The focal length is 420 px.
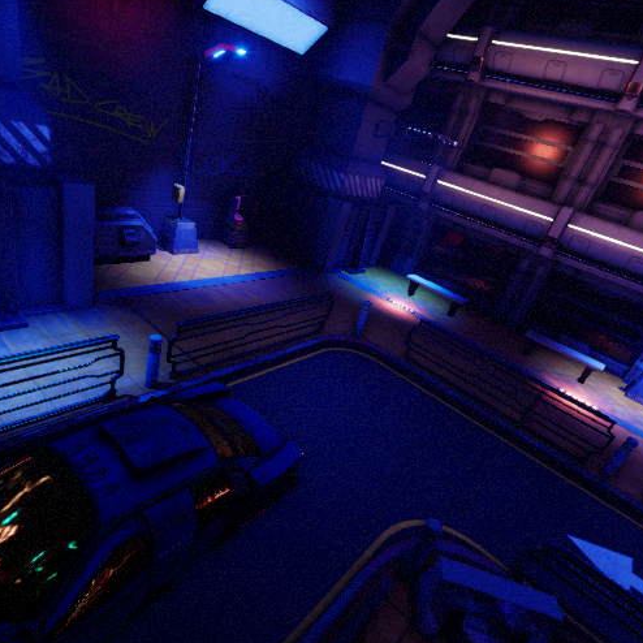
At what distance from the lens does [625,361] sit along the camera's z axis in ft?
50.2

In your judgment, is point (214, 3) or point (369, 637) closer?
point (369, 637)

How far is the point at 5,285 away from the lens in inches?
315

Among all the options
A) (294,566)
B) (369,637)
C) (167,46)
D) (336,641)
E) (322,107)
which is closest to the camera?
(336,641)

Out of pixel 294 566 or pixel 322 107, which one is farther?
pixel 322 107

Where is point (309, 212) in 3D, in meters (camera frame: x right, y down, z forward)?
(-0.52, -4.17, 16.36)

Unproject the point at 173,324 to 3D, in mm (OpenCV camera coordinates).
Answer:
(-3565, 95, 9885)

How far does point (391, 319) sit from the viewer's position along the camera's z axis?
14.1 meters

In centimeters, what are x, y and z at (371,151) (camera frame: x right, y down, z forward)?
(191, -656, 1663)

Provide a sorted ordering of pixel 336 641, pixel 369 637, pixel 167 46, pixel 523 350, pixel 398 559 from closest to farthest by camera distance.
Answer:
pixel 336 641, pixel 369 637, pixel 398 559, pixel 167 46, pixel 523 350

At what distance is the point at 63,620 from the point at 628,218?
58.0ft

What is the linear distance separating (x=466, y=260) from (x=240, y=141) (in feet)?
33.9

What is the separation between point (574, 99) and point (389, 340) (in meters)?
10.1

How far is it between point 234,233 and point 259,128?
3963 mm

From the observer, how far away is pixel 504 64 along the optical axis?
1517 cm

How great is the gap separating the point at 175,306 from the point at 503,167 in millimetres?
13569

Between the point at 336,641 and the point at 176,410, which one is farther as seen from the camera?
the point at 176,410

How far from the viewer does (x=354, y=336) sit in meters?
12.2

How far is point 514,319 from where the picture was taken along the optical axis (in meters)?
16.8

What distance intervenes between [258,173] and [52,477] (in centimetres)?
1478

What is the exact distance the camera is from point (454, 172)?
56.1ft

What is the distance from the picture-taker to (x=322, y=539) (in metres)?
6.02

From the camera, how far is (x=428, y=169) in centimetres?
1713
